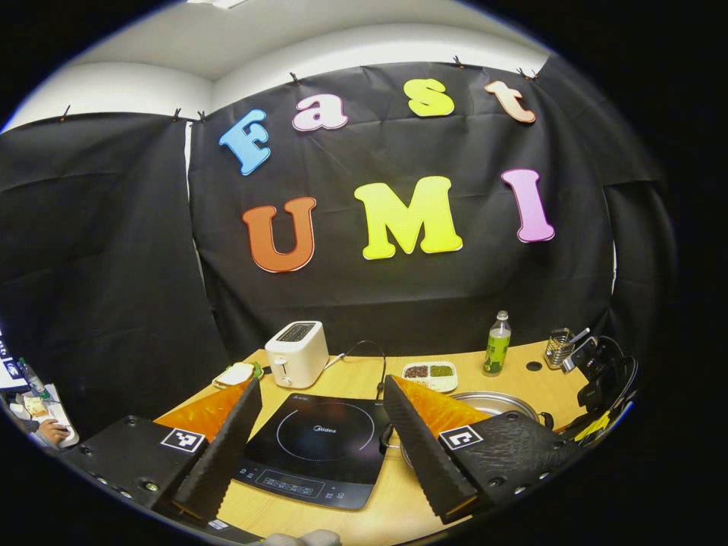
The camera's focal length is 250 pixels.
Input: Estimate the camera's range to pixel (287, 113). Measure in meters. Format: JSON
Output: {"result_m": 0.715}
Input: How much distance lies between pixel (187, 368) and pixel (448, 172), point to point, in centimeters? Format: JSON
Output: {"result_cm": 129.8}
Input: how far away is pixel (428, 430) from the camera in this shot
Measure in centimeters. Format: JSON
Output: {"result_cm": 7.9}
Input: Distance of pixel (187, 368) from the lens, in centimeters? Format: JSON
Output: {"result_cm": 72.7}
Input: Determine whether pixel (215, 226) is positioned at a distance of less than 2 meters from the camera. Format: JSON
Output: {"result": true}
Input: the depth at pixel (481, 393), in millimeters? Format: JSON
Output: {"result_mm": 390}
